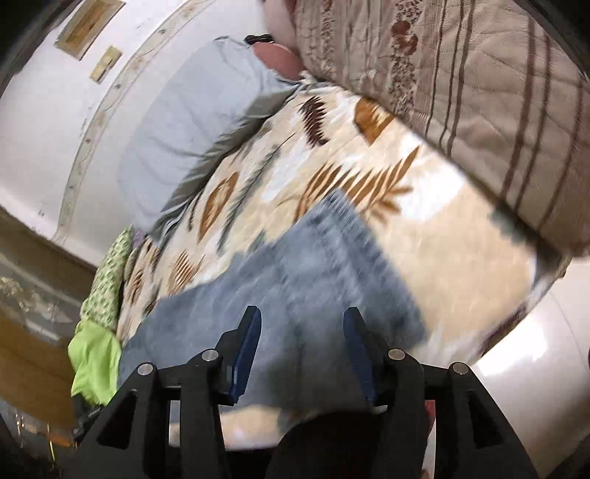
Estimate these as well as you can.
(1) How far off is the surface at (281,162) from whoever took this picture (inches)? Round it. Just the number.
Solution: 15
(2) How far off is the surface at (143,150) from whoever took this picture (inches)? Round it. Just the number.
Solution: 21
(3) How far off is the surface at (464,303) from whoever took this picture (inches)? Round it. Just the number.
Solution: 5
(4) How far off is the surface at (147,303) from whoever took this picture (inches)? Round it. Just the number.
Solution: 21
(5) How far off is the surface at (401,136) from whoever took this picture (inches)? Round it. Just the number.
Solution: 9
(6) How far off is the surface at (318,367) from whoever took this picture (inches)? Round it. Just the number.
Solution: 7
